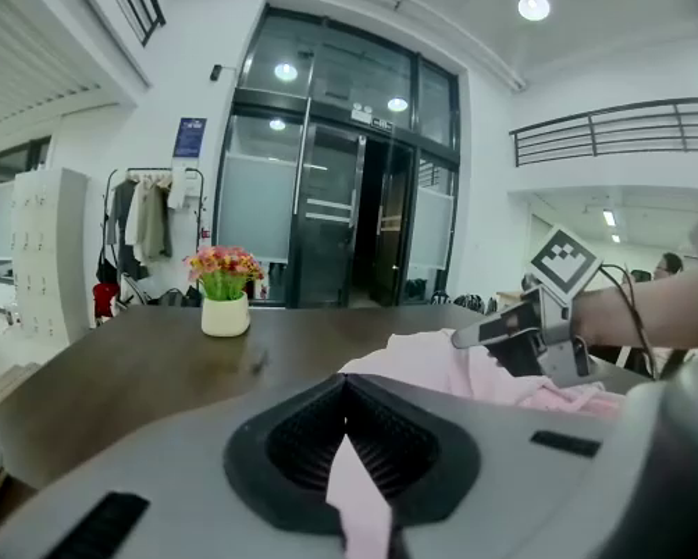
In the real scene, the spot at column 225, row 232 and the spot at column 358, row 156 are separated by 1.93 m, point to point.
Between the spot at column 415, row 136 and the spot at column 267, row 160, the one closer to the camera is the spot at column 267, row 160.
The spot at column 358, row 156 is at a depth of 2.50 m.
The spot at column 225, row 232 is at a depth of 2.22 m.
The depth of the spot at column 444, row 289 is 3.47 m.
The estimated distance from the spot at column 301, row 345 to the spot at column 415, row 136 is 3.34 m.
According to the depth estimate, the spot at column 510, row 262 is 3.67 m from the camera.
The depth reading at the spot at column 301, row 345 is 0.43 m.
